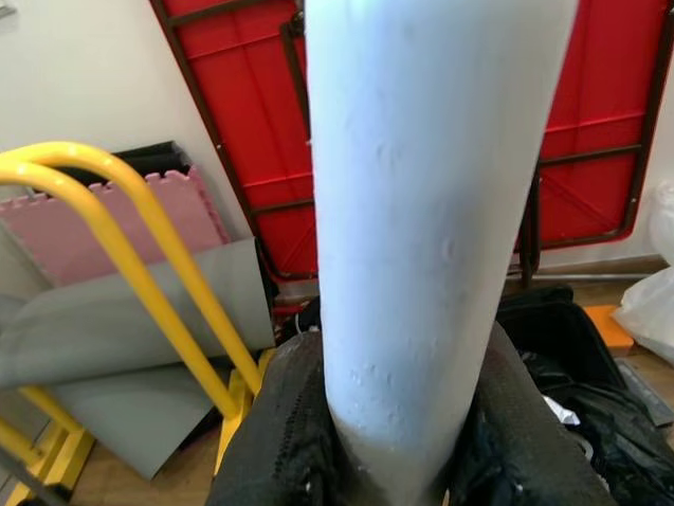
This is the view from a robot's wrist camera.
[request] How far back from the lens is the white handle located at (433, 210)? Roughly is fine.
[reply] 6 cm
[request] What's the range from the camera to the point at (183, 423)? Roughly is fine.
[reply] 91 cm
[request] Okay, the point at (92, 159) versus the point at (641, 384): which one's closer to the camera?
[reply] The point at (92, 159)
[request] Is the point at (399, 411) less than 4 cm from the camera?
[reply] No
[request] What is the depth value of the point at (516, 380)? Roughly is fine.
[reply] 7 cm
